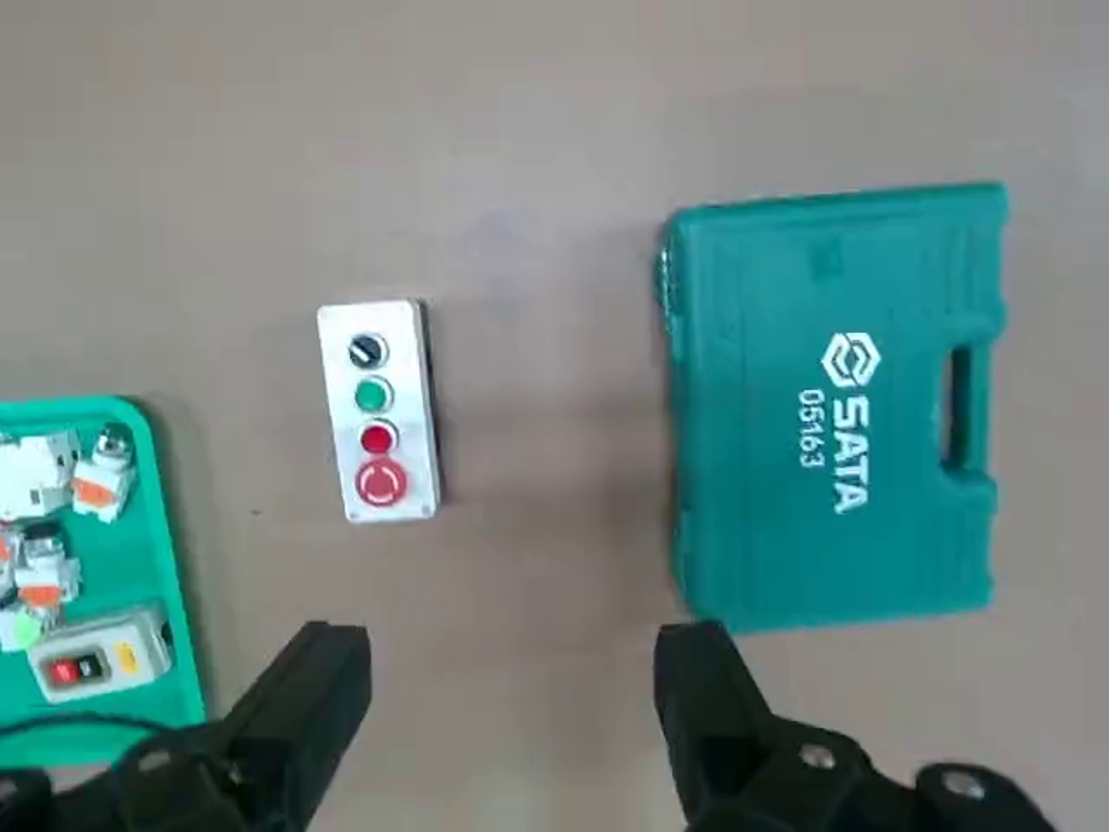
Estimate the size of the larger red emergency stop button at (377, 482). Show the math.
Physical size ≈ 3.7 cm
Endpoints: (356, 482), (406, 482)
Size in pixels = 406 − 356 = 50 px
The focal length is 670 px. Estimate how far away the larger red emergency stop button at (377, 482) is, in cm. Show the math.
Distance = focal length × physical size / size in pixels = 670 × 3.7 / 50 = 49.6 cm
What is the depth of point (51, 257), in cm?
54.7
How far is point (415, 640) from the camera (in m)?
0.62
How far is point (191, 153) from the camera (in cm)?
53.4
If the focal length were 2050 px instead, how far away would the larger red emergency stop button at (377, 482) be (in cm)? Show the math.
Distance = focal length × physical size / size in pixels = 2050 × 3.7 / 50 = 151.7 cm
